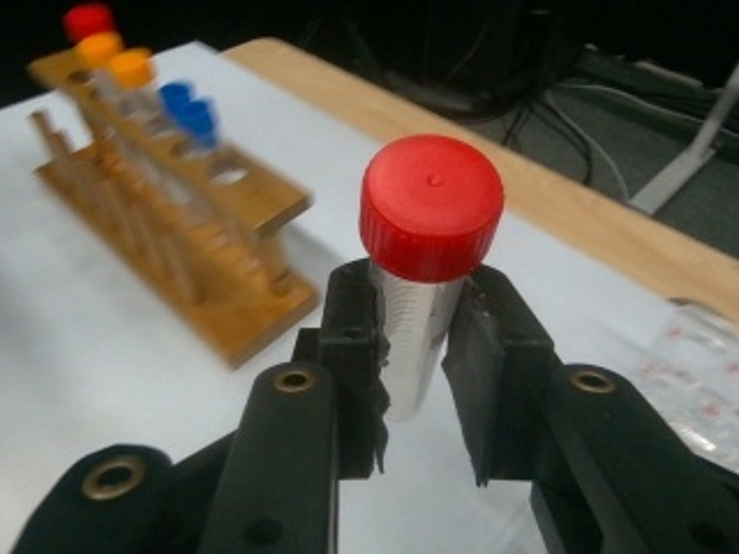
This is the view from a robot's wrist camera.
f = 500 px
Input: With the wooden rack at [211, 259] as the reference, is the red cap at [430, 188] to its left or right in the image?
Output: right
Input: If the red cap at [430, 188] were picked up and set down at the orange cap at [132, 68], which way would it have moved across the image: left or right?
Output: left
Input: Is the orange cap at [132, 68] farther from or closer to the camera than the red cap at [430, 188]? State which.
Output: farther
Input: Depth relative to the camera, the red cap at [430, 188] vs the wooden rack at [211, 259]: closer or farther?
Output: closer
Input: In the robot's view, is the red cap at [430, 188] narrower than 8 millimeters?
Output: No
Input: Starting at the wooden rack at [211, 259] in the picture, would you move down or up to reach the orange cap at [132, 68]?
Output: up
